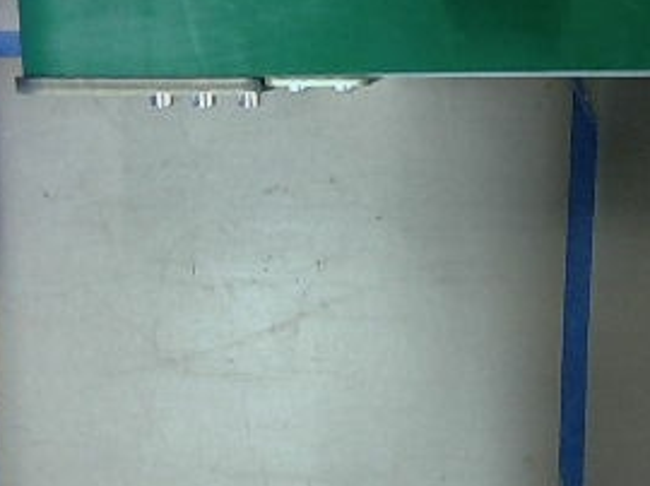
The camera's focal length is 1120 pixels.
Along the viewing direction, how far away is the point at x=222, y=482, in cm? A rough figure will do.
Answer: 47 centimetres
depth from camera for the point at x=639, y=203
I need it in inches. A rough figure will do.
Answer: 16 inches
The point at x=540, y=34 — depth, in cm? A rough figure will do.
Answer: 34 centimetres
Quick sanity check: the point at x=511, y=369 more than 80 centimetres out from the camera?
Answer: no
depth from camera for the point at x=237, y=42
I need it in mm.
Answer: 358 millimetres
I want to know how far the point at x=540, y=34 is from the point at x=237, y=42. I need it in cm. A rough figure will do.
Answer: 10 centimetres
